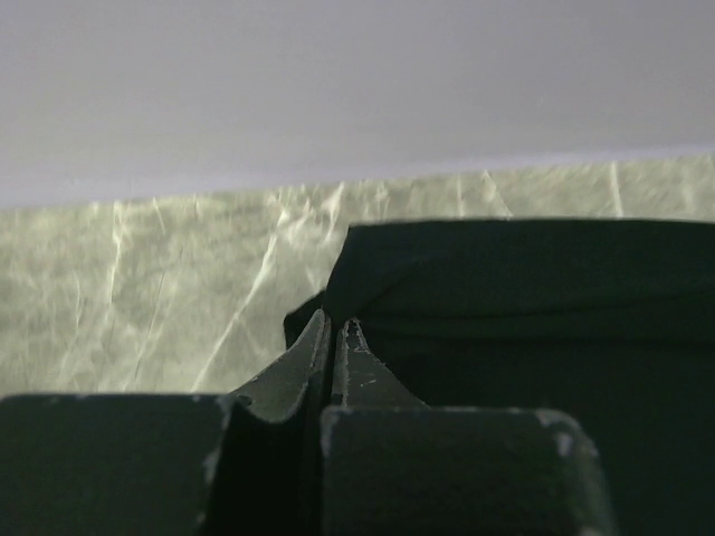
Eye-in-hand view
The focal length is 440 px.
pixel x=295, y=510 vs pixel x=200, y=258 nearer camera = pixel x=295, y=510
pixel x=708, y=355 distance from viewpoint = 212 mm
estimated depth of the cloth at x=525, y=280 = 207 mm
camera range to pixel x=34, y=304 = 178 mm
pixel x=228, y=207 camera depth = 211 mm
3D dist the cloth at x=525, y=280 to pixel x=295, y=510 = 168 mm
